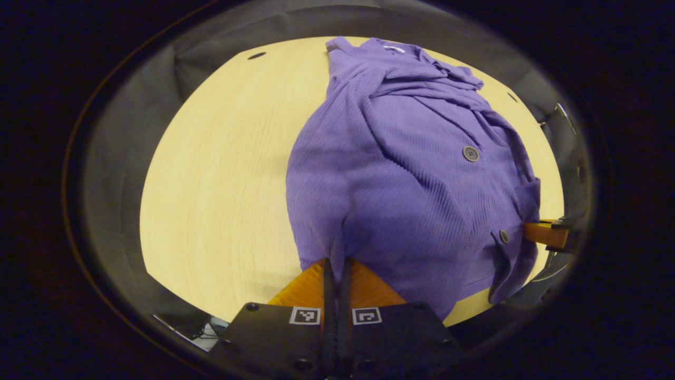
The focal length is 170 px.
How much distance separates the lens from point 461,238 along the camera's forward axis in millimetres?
120

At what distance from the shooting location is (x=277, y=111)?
19.8 centimetres

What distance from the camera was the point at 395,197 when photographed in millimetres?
141

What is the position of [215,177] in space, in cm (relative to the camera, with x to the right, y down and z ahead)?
(-16.1, -2.6, 17.9)

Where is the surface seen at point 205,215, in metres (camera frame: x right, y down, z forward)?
(-0.170, 0.031, 0.167)

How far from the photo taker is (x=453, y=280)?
4.58 inches

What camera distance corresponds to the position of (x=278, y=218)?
161mm

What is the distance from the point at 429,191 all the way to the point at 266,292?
0.667 ft

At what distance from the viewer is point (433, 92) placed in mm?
178

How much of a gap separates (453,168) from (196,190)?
0.327 metres

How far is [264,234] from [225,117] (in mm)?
227

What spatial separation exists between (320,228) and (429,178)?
4.45 inches

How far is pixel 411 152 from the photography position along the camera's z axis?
0.153 metres

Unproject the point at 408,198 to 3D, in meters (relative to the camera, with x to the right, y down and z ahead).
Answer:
(0.063, 0.005, 0.140)

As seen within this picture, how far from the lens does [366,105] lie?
166 mm

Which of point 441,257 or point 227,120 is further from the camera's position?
point 227,120

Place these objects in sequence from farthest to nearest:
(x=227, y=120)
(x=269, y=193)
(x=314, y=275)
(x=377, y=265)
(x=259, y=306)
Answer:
(x=227, y=120)
(x=269, y=193)
(x=377, y=265)
(x=314, y=275)
(x=259, y=306)

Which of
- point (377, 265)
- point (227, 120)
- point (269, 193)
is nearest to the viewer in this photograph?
point (377, 265)

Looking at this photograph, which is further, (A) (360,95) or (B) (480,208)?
(A) (360,95)

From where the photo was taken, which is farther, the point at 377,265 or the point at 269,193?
the point at 269,193

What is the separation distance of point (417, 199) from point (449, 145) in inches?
3.64

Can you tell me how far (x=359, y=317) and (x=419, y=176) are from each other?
5.52 inches

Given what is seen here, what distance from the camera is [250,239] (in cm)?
15.7
